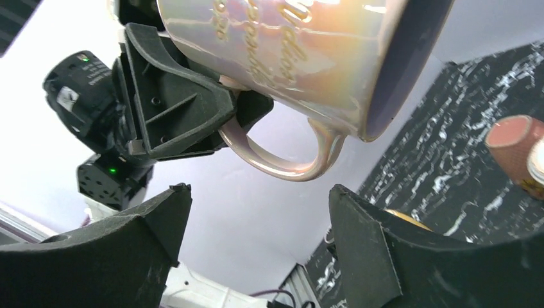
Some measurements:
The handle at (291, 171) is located 0.022 m from the end effector's fingertips.
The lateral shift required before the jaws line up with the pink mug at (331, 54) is 0.026 m to the right.
